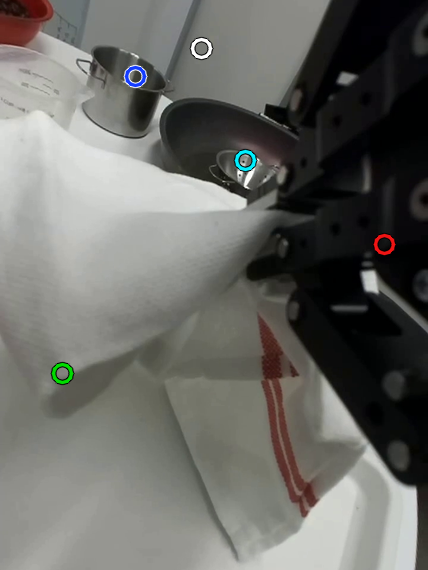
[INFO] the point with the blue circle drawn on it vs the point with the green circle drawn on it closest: point with the green circle drawn on it
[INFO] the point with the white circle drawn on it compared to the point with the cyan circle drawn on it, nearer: point with the cyan circle drawn on it
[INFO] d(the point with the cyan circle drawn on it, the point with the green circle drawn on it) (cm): 50.0
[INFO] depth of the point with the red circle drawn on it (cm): 8.3
